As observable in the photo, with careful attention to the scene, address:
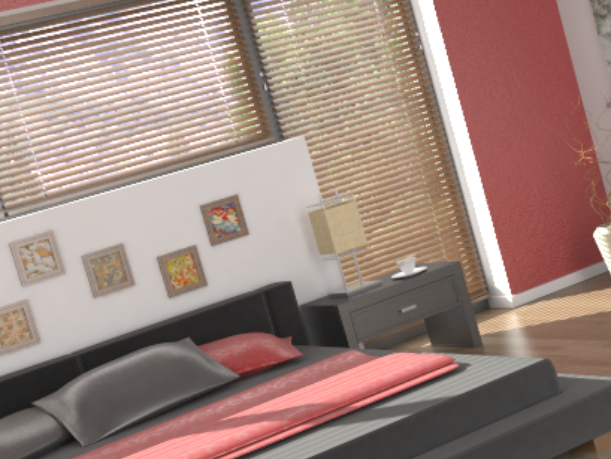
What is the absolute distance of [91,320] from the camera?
19.7 ft

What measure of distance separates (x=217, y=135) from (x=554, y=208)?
6.48ft

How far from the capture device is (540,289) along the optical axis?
283 inches

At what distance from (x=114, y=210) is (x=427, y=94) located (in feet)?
6.55

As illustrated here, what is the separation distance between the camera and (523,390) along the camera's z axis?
4239 mm

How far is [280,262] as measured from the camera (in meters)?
6.42

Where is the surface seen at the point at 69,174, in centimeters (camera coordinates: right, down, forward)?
(-111, -26, 627)

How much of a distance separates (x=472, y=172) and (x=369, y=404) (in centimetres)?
297

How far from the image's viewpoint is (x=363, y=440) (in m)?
3.98

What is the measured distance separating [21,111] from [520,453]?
3223 mm

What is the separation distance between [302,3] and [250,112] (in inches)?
25.0

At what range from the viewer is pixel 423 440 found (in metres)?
4.07

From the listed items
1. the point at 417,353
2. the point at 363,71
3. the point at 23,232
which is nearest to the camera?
the point at 417,353

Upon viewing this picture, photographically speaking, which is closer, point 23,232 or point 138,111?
point 23,232

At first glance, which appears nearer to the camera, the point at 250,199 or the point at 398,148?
the point at 250,199

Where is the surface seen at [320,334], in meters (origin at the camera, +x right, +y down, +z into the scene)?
(0.07, 0.50, 6.29)

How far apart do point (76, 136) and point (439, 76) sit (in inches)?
79.1

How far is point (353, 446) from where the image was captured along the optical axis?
13.0 feet

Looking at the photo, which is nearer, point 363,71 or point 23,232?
point 23,232

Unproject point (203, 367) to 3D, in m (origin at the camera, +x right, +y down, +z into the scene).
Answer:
(-0.41, 0.56, 5.39)

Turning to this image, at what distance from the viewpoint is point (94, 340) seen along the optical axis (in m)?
6.00

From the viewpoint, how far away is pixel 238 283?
6319 millimetres

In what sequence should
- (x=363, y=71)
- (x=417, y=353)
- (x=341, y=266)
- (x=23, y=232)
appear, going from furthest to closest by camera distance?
(x=363, y=71), (x=341, y=266), (x=23, y=232), (x=417, y=353)
